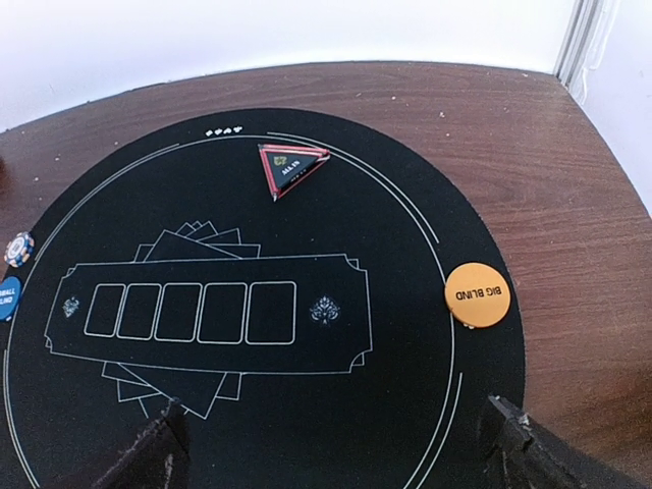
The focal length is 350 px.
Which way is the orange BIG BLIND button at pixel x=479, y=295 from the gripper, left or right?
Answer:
right
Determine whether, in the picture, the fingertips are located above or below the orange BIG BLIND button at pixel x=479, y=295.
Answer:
below
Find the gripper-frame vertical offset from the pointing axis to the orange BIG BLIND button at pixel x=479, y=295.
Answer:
down by 3.6 cm
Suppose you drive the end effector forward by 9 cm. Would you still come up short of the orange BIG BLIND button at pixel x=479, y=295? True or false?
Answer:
true
